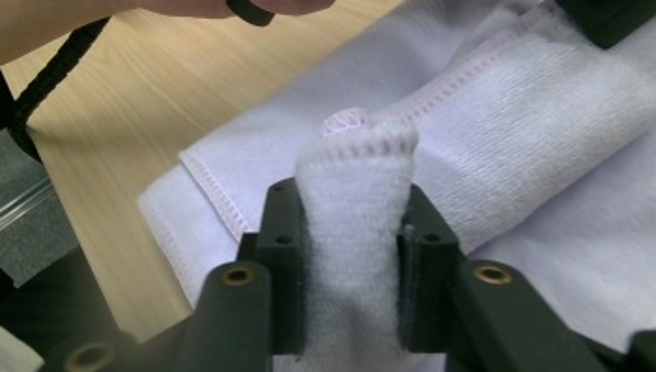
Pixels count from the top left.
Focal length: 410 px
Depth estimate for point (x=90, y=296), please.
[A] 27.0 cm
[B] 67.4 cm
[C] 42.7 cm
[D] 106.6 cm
A

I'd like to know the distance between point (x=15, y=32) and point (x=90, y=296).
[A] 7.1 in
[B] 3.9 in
A

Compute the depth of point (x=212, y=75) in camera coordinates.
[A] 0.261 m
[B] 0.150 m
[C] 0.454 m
A

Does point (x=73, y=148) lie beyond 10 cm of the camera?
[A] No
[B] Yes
B

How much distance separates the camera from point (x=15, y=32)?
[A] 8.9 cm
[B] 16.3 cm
B

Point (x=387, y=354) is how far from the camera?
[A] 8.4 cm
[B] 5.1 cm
A

